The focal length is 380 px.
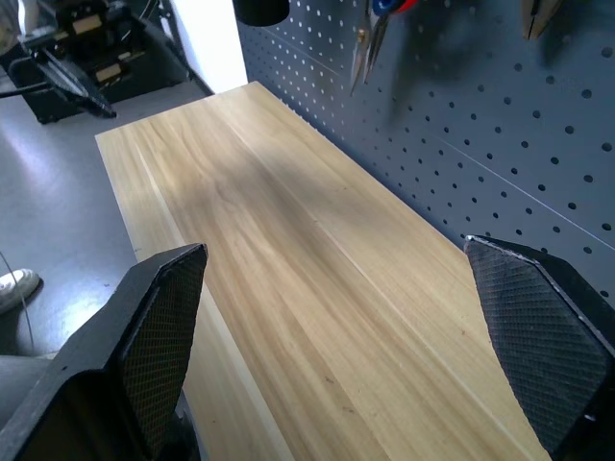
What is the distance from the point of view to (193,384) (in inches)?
11.94

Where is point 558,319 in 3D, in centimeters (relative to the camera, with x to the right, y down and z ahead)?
(4.5, 1.6, 6.7)

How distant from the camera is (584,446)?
0.208 ft

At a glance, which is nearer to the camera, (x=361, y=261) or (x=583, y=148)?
(x=583, y=148)

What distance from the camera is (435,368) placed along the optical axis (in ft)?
0.962

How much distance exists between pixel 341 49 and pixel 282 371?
1.104ft

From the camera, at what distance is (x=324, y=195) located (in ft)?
1.460

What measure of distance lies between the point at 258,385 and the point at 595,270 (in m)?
0.258

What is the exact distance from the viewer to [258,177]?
48.0 cm

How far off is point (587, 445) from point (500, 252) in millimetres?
38

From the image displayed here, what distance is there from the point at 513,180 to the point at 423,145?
0.099 meters

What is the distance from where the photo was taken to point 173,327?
7.7 cm

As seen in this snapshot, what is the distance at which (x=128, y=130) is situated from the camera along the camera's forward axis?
1.938 ft

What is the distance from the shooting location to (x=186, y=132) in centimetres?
57.0

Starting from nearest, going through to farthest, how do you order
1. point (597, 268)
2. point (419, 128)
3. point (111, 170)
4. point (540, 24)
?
point (540, 24), point (597, 268), point (419, 128), point (111, 170)

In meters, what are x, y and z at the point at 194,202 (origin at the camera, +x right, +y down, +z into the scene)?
(-0.131, -0.030, 0.459)

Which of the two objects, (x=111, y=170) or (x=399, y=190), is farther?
(x=111, y=170)

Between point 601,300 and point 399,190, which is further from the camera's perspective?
point 399,190

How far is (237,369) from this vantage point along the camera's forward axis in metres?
0.308

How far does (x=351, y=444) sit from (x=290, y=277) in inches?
6.07

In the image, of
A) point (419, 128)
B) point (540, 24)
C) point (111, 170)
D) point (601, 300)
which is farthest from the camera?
point (111, 170)

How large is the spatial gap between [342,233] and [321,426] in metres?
0.191

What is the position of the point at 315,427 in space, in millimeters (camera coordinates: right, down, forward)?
(9, 145, 272)
